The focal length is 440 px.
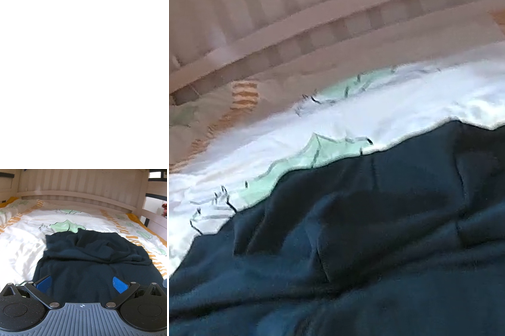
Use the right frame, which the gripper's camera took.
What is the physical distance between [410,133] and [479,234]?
346 mm

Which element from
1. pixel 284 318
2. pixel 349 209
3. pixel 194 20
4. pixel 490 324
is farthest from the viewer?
pixel 194 20

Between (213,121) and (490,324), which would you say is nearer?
(490,324)

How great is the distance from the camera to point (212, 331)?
328mm

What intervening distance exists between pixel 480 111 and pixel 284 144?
0.35 metres

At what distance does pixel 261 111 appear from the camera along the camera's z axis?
121.1 centimetres

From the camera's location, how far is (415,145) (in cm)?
41.4

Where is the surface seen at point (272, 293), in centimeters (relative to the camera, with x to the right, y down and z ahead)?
(-5.1, 9.5, 33.3)

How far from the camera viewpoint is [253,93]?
4.466ft

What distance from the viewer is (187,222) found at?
0.61 metres

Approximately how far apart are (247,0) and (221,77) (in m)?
0.28

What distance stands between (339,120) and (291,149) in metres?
0.10

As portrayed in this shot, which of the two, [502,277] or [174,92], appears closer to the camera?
[502,277]

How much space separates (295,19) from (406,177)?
109.9 centimetres

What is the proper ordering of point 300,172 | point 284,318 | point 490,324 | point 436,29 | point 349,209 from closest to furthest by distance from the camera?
point 490,324 < point 284,318 < point 349,209 < point 300,172 < point 436,29

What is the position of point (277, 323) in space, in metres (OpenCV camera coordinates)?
(-0.044, 0.107, 0.295)

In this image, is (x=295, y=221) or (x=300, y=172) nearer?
(x=295, y=221)

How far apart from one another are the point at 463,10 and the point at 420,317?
115.4 centimetres

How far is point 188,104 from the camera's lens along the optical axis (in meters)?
1.44

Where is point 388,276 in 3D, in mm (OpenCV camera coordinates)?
(35, 74, 298)

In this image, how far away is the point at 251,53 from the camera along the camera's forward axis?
1430 millimetres

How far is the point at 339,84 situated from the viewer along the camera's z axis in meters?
1.06

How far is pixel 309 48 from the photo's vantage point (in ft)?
4.60
